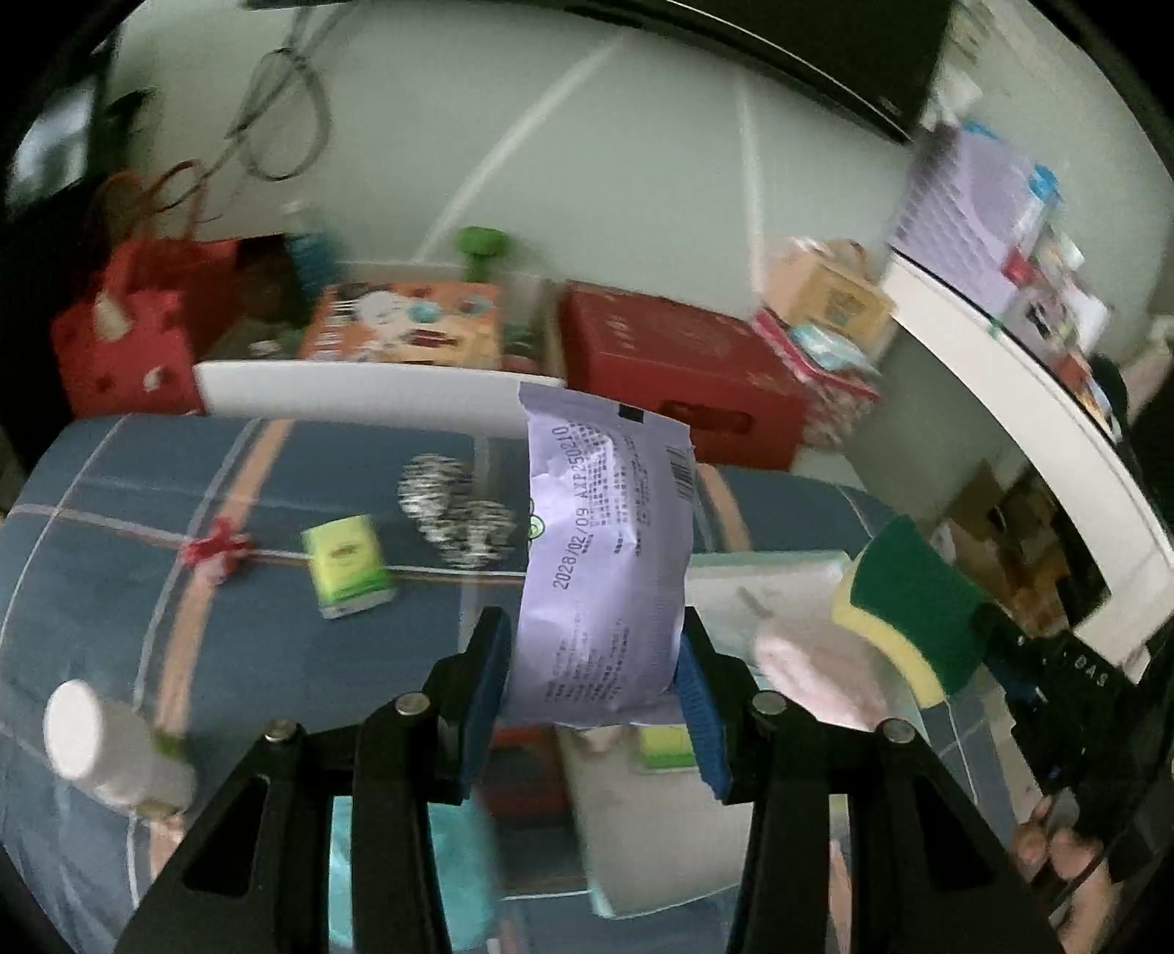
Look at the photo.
If a robot cleared objects in order of distance from the camera, nearest first, would the green pack be cleared before the purple packet at (x=606, y=558)?
A: yes
B: no
B
Suppose the picture is spun 180°: on which side of the purple packet at (x=606, y=558) does the green pack land, left or right?
A: left
B: right
B
If the green pack slid sideways at a constant speed, which way, left or right, would get it out of the photo sooner?
A: right
B: left
B
Hooking the white tray at (x=764, y=580) and towing it rightward across the picture would take it which way, toward the centre or away from the centre?
A: toward the centre
B: away from the centre
B
